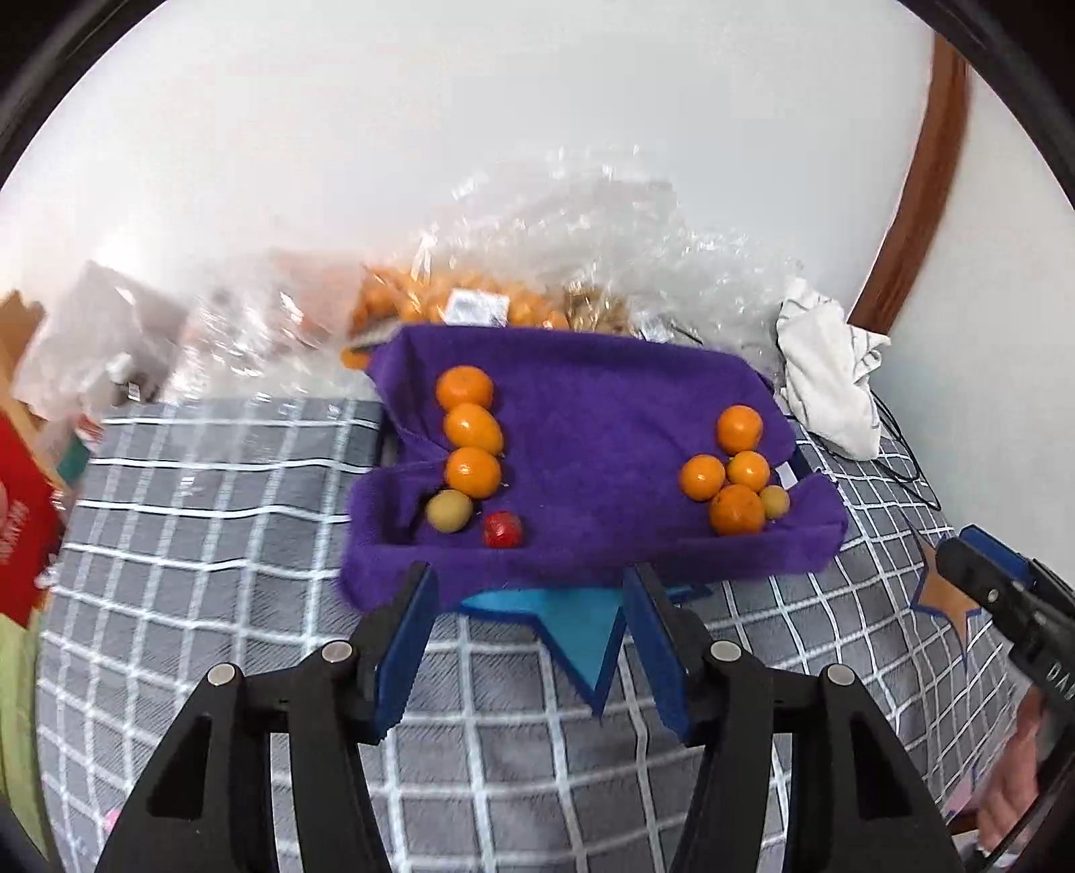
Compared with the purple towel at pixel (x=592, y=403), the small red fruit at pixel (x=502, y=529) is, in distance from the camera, closer.
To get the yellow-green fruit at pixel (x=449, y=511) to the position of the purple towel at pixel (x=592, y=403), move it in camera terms 4 in right, 3 in up and 4 in forward.
